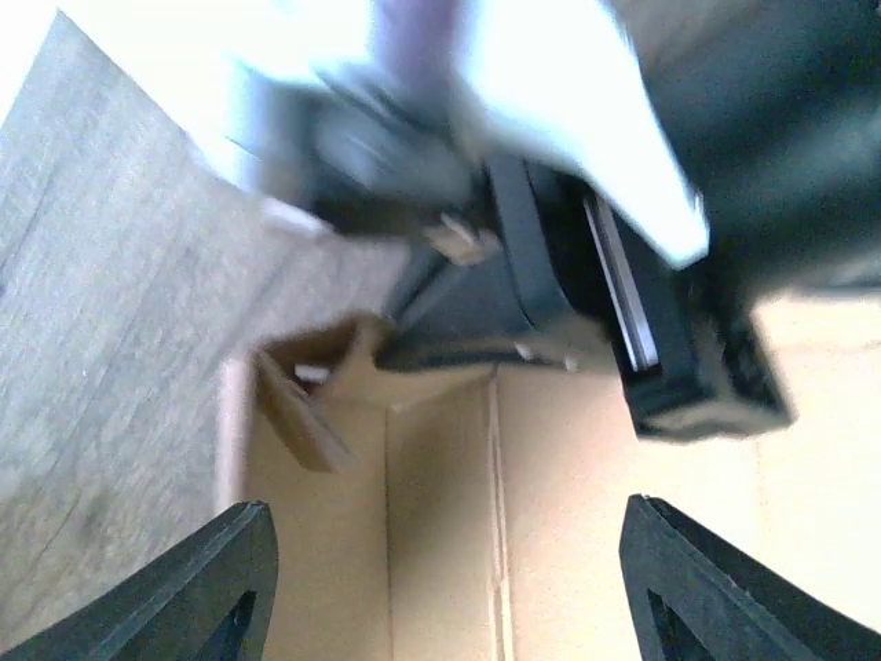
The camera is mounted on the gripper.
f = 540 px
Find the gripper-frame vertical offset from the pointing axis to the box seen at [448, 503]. down by 9.5 centimetres
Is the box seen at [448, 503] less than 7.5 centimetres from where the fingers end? no
